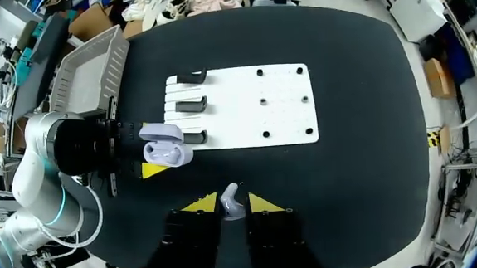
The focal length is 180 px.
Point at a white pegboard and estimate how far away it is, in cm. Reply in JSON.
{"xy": [236, 119], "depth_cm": 32.3}
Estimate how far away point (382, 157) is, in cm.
27.7
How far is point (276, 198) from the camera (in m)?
0.300
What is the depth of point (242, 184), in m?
0.312
